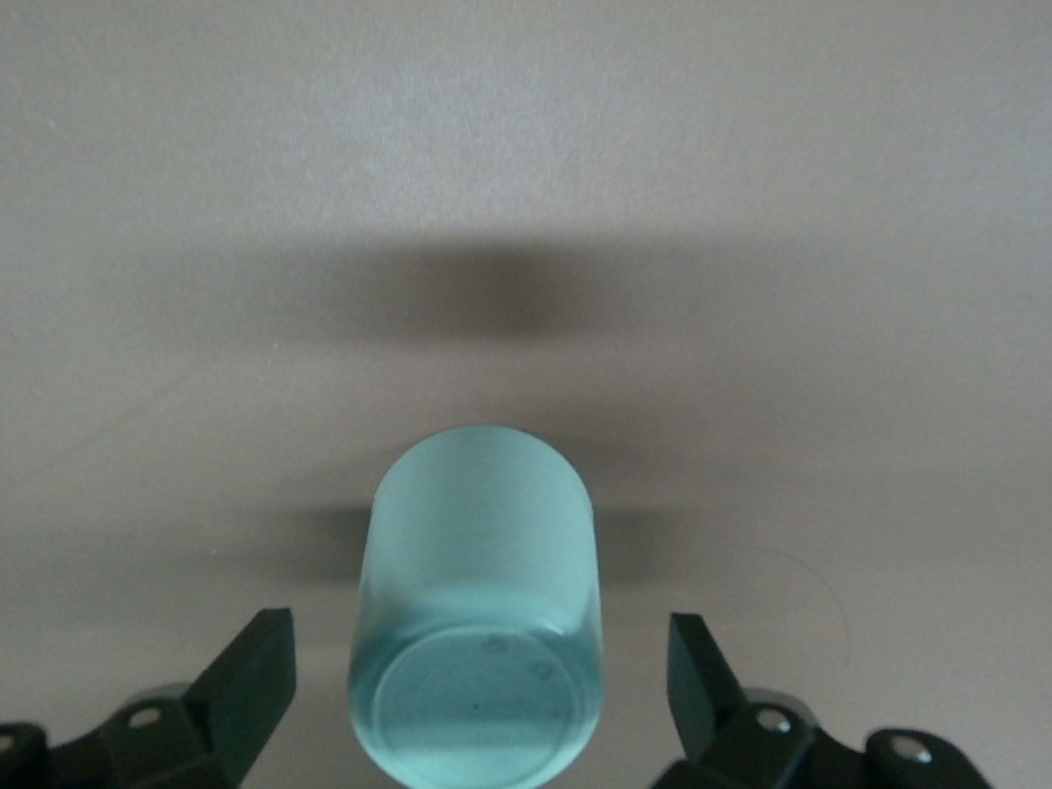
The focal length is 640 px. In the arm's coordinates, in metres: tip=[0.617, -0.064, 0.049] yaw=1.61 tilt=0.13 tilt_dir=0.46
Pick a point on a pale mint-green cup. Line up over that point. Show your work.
Pale mint-green cup: at (479, 617)
Spot straight below the gripper: (488, 628)
Offset right in the picture ~ -0.001 m
Offset up in the picture ~ 0.022 m
Picture right, in the arm's axes = (cos(yaw), sin(yaw)) = (cos(1.61), sin(1.61)) = (-0.039, 0.999)
Picture up, in the arm's axes = (-sin(yaw), cos(yaw)) = (-0.999, -0.039)
Move = offset right * picture right + offset up * picture up = -0.001 * (-0.039, 0.999) + 0.022 * (-0.999, -0.039) = (-0.022, -0.002) m
Goal = tip + move = (0.617, -0.064) + (-0.022, -0.002) = (0.595, -0.066) m
Distance to move = sqrt((-0.022)**2 + (-0.002)**2) = 0.022 m
Lined up before moving (within 0.02 m)? 0.022 >= 0.02, so no
